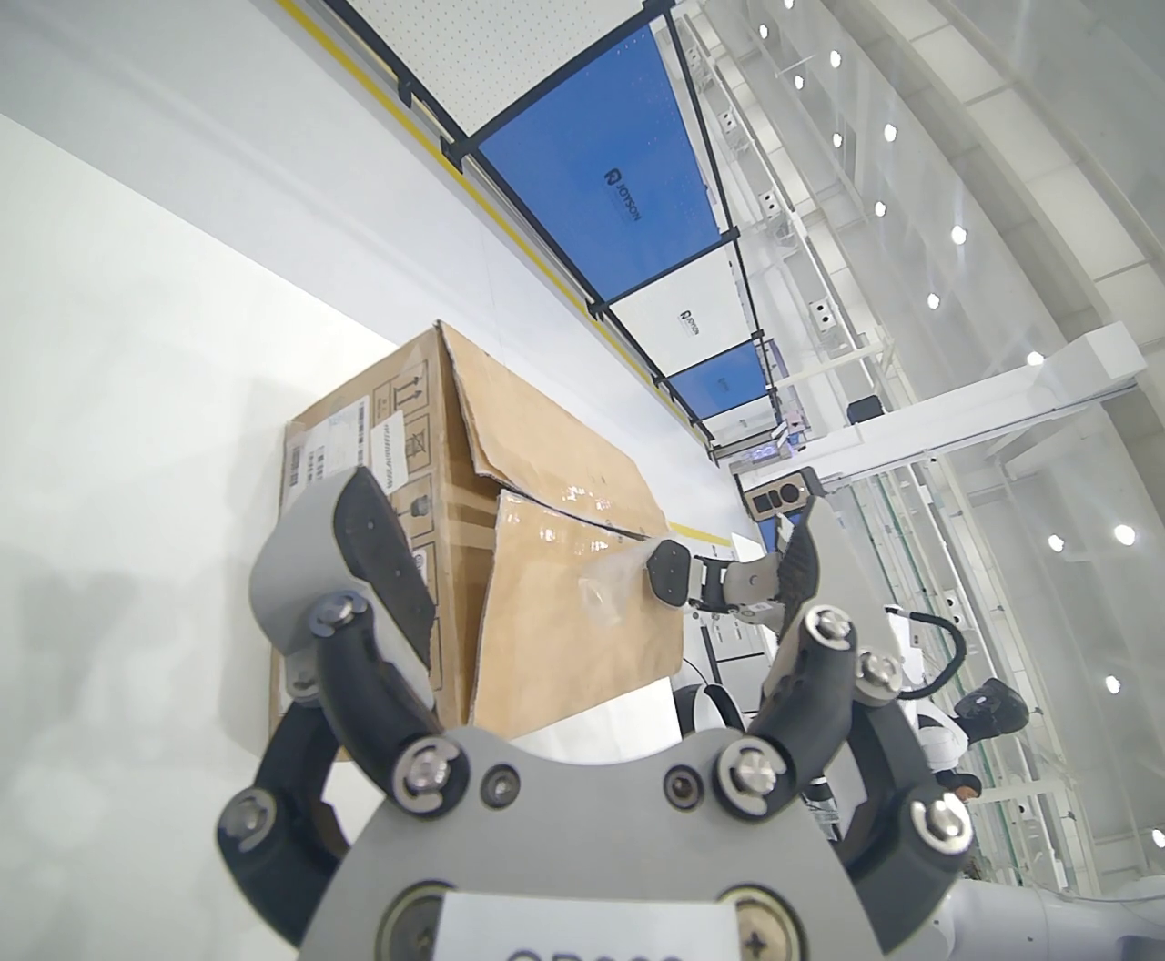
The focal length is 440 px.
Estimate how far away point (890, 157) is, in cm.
522.2
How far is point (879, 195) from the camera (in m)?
5.800
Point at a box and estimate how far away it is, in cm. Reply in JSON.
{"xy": [528, 521], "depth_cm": 26.7}
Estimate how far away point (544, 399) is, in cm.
36.1
